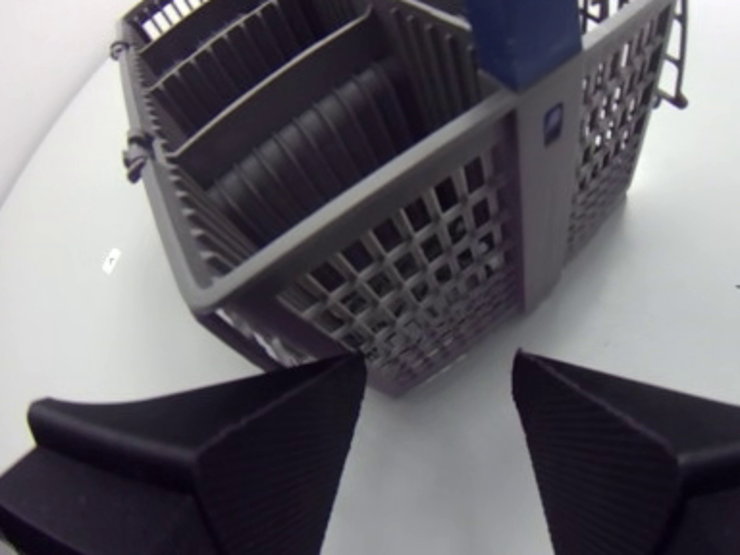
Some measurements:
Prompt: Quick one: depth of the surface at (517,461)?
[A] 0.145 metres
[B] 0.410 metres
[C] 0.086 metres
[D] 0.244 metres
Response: [A]

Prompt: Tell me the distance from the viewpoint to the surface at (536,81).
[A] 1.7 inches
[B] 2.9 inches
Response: [B]

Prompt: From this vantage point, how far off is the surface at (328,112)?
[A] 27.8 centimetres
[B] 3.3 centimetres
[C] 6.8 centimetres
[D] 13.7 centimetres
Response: [D]

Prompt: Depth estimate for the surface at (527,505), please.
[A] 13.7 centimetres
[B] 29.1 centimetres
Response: [A]

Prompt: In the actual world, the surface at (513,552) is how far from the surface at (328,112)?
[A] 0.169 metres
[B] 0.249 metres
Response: [A]

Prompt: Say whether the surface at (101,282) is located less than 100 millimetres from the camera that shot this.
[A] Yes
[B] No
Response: [B]

